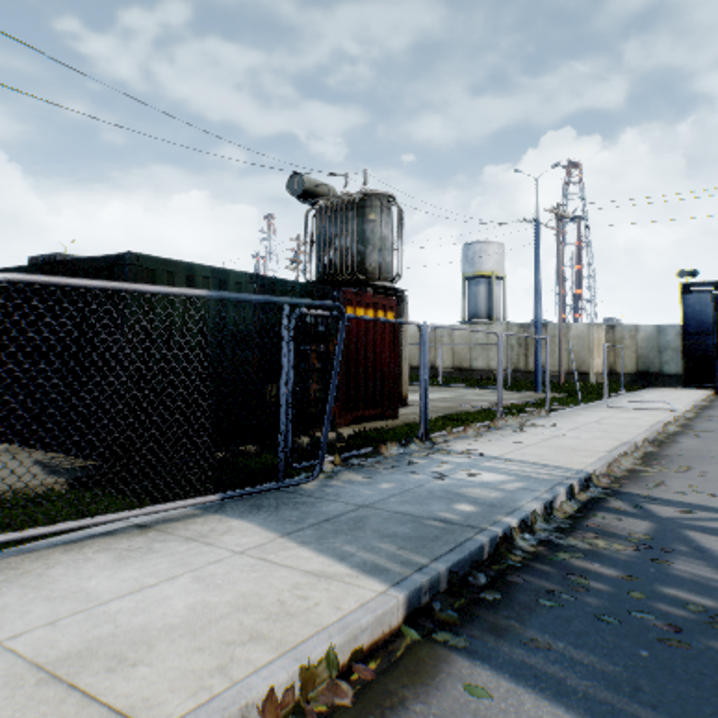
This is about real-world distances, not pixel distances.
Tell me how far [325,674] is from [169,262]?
6.99 meters

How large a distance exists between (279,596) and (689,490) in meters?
6.77

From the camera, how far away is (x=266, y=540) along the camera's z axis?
530cm

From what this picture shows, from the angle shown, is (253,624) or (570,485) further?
(570,485)

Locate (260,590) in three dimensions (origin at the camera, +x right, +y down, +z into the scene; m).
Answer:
(-0.66, 1.54, 4.23)

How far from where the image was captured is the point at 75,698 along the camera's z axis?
9.66 ft

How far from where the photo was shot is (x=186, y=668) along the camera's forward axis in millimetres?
3219

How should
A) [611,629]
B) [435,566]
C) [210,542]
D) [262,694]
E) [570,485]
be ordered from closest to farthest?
[262,694]
[611,629]
[435,566]
[210,542]
[570,485]

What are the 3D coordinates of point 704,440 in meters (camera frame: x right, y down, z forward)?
(7.85, 1.78, 13.75)

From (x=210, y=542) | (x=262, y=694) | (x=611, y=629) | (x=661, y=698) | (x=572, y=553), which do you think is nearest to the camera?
(x=262, y=694)

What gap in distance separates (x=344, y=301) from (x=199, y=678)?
402 inches

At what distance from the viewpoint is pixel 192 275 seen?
941cm

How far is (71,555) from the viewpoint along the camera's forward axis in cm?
484

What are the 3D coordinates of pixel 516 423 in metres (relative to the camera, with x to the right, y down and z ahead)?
(3.64, 1.42, 13.89)

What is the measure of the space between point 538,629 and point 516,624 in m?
0.15

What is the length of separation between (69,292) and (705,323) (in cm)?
3443

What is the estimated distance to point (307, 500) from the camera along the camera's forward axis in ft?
22.1

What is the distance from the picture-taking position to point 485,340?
37537 mm

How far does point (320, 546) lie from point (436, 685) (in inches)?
73.2

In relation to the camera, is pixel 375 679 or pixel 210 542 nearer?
pixel 375 679

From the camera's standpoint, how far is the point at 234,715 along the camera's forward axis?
9.57 ft

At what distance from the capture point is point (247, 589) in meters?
4.26
